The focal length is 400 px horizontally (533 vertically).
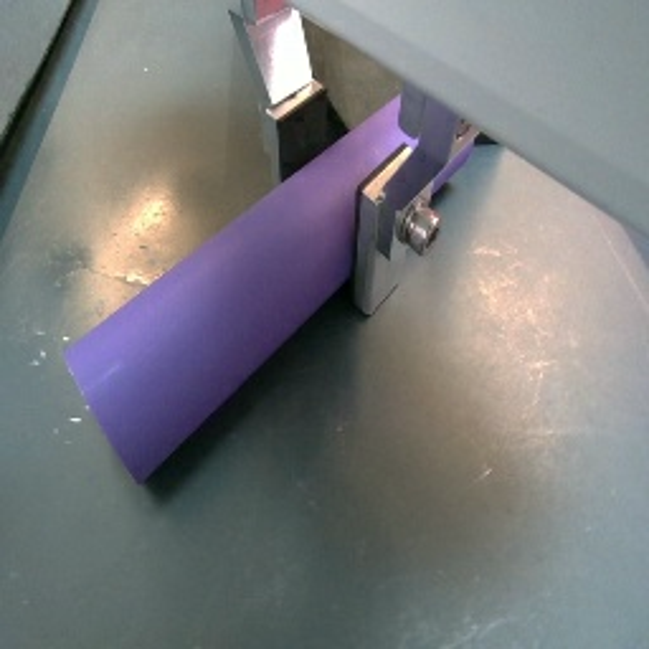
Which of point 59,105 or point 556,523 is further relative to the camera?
point 59,105

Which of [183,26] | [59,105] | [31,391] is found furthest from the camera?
[183,26]

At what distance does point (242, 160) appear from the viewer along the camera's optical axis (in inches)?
6.95

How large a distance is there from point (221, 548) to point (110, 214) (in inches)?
4.42

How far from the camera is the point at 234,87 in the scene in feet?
0.669

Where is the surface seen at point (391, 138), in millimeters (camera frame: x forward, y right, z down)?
(152, 29, -54)

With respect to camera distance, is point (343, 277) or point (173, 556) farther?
point (343, 277)

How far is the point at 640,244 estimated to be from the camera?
6.22 inches

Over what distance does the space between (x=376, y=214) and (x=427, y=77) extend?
5.7 centimetres

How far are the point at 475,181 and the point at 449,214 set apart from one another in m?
0.022

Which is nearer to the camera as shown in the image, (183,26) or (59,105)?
(59,105)

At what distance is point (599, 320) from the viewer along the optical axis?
0.140m

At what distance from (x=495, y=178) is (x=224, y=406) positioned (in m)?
0.138

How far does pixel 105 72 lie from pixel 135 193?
0.269ft

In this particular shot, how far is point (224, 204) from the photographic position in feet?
0.536

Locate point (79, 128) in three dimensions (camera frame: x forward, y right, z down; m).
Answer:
(0.185, -0.112, -0.070)

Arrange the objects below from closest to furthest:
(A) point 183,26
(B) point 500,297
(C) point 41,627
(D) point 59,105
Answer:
(C) point 41,627 → (B) point 500,297 → (D) point 59,105 → (A) point 183,26

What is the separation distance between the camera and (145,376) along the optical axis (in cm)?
10.7

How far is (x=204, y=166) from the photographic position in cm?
17.5

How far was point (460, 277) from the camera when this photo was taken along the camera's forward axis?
14.8 centimetres

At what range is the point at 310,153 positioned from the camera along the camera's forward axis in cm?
16.6

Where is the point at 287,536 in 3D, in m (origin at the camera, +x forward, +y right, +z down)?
(0.105, -0.008, 0.042)

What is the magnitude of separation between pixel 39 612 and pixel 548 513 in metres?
0.134
